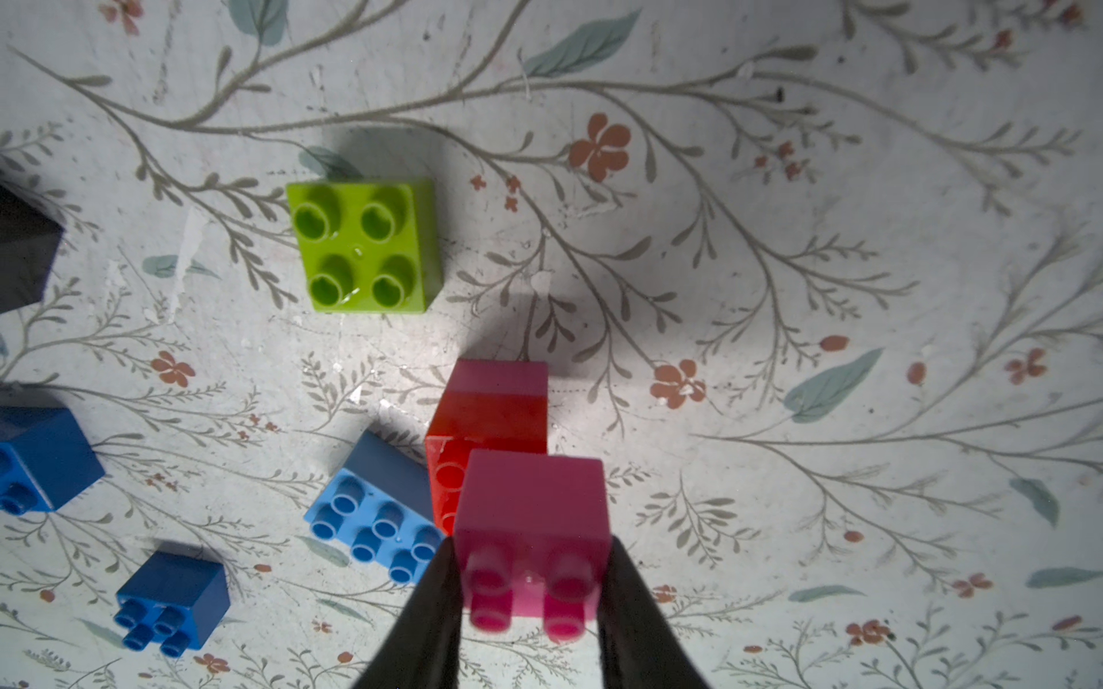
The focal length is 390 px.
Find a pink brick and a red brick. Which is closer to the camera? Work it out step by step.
Pink brick: at (530, 500), depth ≈ 8.2 cm
Red brick: at (486, 429), depth ≈ 10.3 cm
Depths: 8.2 < 10.3
Closer to the camera: pink brick
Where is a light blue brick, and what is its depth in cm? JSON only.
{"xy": [377, 513], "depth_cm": 13.6}
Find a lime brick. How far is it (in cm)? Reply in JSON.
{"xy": [364, 244], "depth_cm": 9.9}
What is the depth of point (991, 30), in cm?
9.1
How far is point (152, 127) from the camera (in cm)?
10.8
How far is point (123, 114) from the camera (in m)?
0.11
